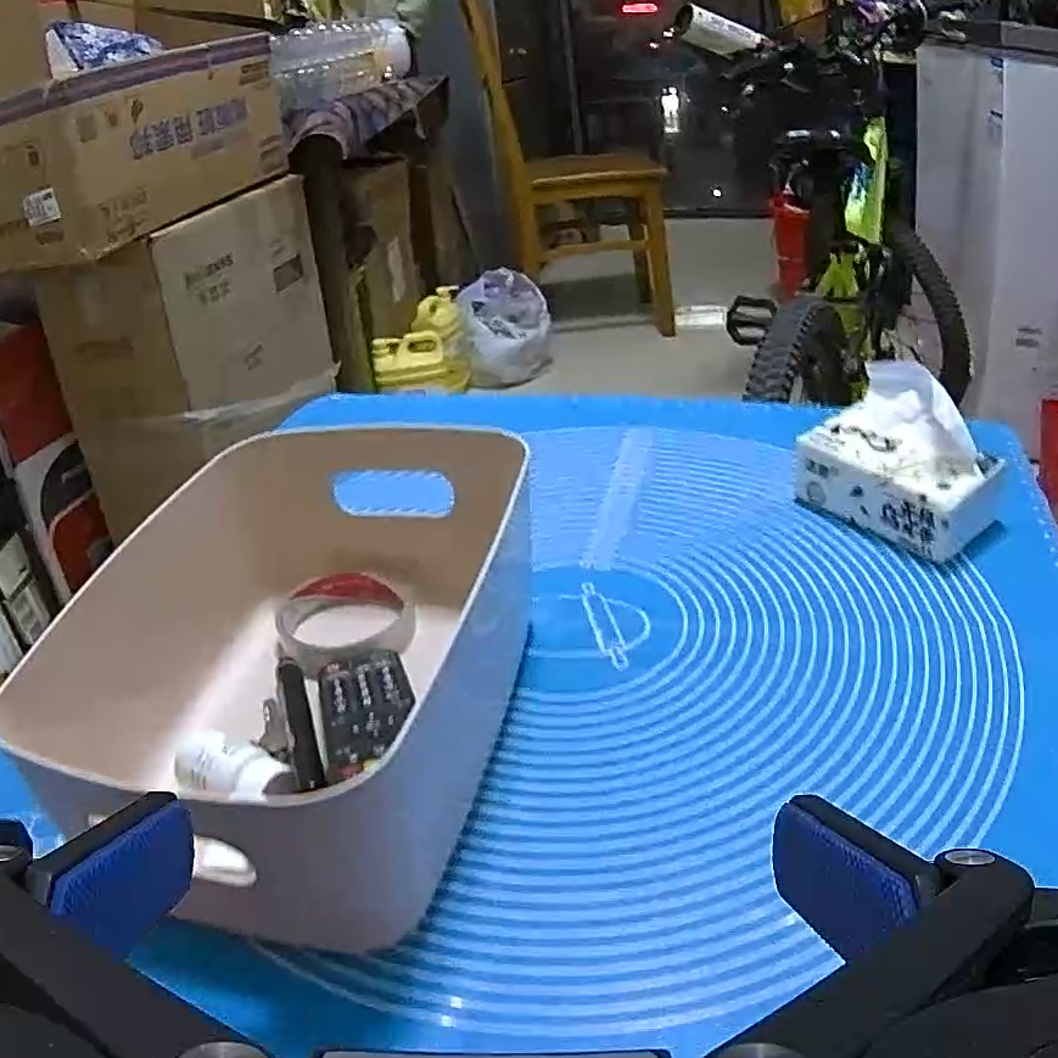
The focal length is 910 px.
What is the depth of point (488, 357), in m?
1.969
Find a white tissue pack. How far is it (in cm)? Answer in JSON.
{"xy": [897, 466], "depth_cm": 56.7}
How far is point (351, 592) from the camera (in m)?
0.590
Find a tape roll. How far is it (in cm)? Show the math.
Location: (329, 592)
Edges: (278, 635), (409, 601)
Size in pixels = √((409 - 278)² + (635 - 601)²) = 135 px
Physical size ≈ 8.7 cm
Depth = focal length × physical size / size in pixels = 910 × 8.7 / 135 = 58.6 cm
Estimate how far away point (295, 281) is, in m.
1.344
